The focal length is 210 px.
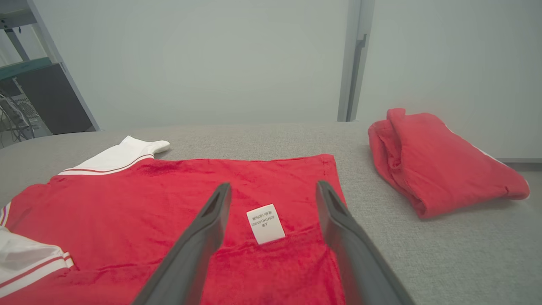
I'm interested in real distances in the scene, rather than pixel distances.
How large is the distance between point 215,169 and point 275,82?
19.52 inches

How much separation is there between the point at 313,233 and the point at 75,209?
0.282 m

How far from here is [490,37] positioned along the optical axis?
1.799 ft

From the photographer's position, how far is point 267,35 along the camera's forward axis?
0.608 meters

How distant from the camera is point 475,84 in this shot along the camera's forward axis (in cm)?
62.6

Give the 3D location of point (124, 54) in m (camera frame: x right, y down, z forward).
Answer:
(-0.481, -0.380, 0.670)

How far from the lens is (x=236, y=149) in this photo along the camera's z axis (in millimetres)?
348

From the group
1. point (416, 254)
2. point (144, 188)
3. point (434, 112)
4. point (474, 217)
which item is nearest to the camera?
point (416, 254)

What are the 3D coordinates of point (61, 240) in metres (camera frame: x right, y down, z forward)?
(-0.221, 0.074, 0.211)

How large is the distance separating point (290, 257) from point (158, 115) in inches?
31.90

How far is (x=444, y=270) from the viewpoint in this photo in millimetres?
174

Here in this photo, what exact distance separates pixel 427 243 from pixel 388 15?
0.633m

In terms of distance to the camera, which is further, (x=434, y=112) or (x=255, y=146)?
(x=434, y=112)

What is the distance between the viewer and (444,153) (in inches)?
9.44

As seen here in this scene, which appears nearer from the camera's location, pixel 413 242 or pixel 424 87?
pixel 413 242

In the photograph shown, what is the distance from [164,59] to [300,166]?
0.652 m

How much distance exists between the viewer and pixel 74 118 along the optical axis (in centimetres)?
146.5

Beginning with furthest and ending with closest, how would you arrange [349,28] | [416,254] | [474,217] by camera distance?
[349,28] > [474,217] > [416,254]

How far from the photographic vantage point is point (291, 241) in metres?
0.184

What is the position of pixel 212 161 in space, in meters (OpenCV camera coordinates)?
(-0.084, -0.013, 0.300)

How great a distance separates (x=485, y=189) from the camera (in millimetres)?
209

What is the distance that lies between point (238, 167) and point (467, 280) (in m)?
0.261

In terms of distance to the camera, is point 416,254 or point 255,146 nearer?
point 416,254
